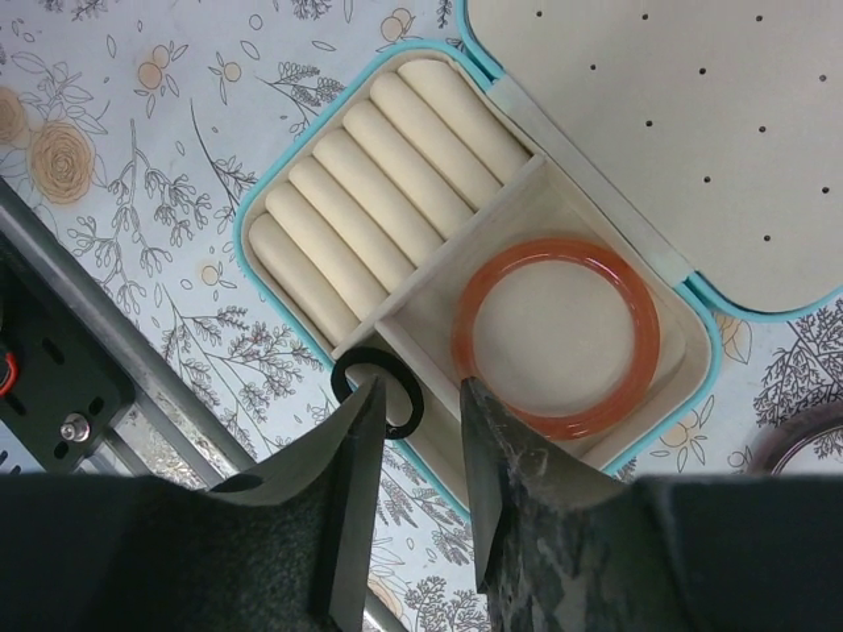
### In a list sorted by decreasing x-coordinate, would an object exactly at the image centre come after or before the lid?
After

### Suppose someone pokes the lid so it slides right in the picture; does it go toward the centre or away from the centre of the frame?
Away from the centre

